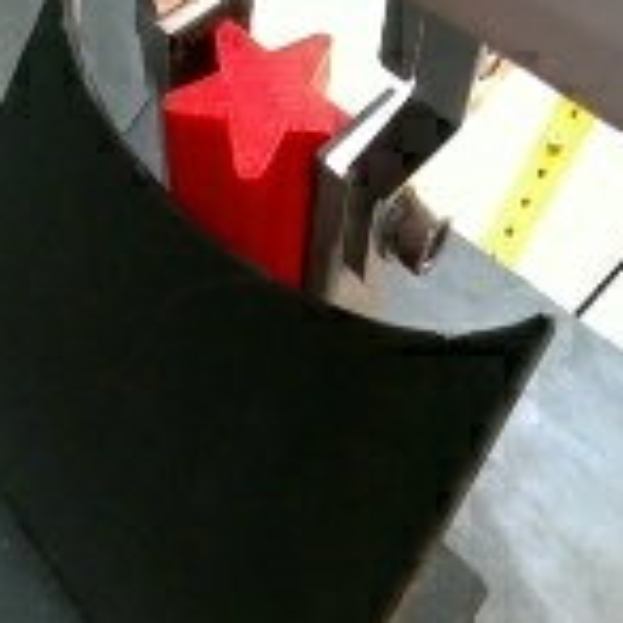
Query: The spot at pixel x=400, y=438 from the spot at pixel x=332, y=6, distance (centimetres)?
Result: 61.3
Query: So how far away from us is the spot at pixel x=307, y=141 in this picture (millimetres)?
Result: 120
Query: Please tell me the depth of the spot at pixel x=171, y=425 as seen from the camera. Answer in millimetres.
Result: 115
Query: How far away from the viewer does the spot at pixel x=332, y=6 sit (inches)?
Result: 26.2
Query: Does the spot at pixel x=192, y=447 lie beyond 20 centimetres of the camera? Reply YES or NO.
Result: NO.
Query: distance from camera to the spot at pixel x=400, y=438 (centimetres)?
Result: 10.0
